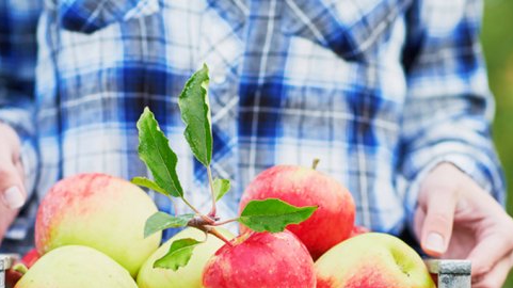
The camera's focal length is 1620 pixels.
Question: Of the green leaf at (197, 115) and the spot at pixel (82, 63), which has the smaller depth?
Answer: the green leaf at (197, 115)

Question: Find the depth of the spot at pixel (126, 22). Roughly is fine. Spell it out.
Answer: one hundred twelve centimetres

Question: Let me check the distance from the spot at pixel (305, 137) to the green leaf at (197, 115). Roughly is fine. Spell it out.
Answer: twenty-one centimetres

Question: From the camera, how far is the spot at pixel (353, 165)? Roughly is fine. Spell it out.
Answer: one hundred sixteen centimetres

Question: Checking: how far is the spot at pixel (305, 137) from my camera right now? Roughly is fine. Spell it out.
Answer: one hundred fifteen centimetres

